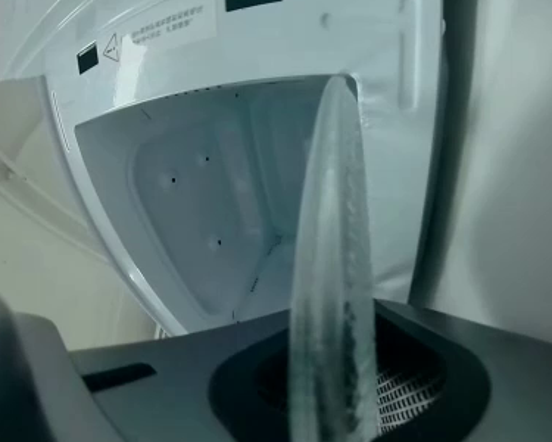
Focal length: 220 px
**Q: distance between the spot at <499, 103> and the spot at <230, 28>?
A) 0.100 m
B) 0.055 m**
A

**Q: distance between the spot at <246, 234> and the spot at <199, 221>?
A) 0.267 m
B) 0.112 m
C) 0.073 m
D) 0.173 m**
B

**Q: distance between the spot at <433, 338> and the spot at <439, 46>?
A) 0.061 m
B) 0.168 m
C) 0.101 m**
C

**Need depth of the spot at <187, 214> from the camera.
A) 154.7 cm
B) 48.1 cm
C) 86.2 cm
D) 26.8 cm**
D

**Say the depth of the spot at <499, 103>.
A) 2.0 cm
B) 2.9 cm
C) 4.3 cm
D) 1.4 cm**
C

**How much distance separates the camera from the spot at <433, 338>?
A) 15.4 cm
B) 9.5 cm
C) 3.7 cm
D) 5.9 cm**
D

